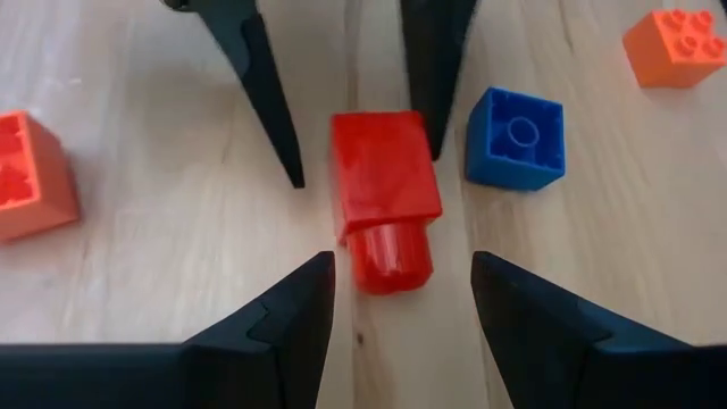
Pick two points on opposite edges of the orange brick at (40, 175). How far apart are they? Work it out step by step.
Real span ≈ 3.5 cm
Endpoints: (40, 124), (40, 232)
Apparent span = 232 − 124 = 108 px
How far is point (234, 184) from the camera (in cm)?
13.8
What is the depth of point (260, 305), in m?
0.071
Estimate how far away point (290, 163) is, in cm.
11.7
